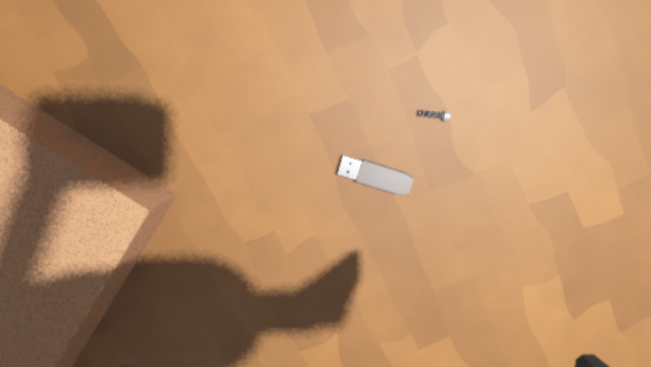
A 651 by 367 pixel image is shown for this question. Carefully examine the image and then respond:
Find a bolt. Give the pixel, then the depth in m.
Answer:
(434, 114), 0.282 m

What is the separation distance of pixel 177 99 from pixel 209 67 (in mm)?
27

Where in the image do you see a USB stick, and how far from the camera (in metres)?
(375, 176), 0.288 metres

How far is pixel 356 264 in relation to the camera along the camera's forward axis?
1.008 ft

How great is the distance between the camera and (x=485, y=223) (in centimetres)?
29.7

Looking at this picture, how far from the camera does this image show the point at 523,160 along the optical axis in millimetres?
289

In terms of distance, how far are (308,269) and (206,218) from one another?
0.071 m

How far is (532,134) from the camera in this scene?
0.286 metres

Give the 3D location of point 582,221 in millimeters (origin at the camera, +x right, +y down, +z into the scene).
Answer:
(162, 24, 294)

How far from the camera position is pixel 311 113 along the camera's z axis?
291mm

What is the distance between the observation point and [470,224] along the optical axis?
0.298 metres

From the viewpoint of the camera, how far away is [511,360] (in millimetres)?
314

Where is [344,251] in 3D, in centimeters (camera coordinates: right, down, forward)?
(1.3, 4.3, 30.6)

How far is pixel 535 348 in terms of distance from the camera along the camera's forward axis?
1.021ft

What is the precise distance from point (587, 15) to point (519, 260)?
0.496 ft

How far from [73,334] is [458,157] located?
0.804ft
